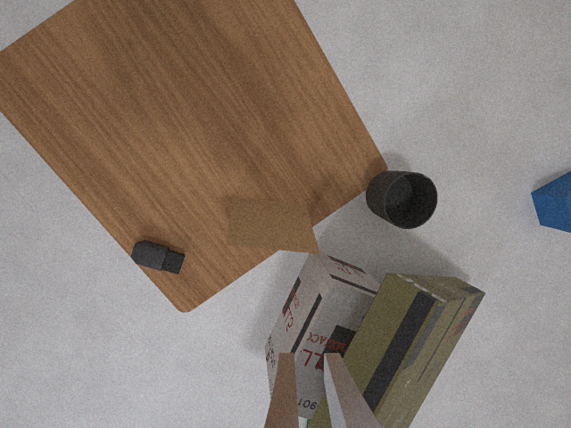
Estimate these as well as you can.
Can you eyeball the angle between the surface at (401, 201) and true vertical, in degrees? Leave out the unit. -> 90
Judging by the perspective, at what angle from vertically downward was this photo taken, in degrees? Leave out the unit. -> 14
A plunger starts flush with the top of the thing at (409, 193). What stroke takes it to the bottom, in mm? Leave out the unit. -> 37
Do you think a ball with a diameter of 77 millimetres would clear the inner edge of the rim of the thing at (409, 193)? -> No
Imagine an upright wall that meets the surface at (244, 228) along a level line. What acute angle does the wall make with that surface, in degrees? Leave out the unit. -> 19
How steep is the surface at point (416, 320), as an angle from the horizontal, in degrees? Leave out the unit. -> 52
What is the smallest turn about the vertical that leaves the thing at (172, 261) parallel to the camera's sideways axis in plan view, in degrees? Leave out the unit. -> 21
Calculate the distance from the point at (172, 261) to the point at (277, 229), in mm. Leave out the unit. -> 103
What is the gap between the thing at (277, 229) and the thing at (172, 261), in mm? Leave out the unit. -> 49
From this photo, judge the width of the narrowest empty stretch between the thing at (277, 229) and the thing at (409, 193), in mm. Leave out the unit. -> 59
